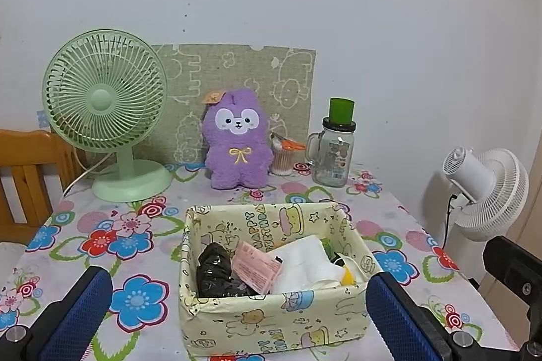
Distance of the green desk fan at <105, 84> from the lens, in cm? Its depth is about 42.6 cm.
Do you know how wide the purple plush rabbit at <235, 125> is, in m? Roughly 0.120 m.
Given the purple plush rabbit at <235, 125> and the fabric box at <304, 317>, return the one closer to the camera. Looks like the fabric box.
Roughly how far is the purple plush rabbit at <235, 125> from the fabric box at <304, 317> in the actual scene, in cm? That's roughly 43.9 cm.
